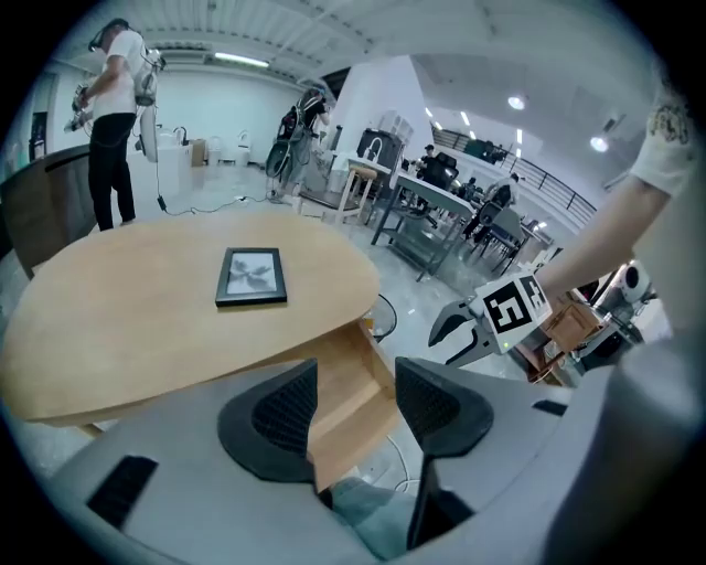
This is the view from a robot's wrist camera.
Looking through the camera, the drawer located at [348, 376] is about 31.7 cm away.
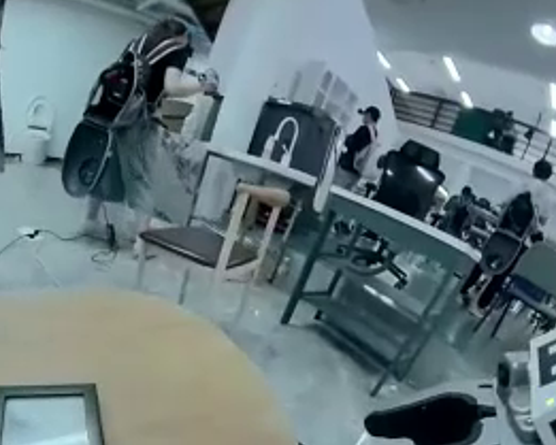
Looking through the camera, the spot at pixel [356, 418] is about 110.6 cm away.
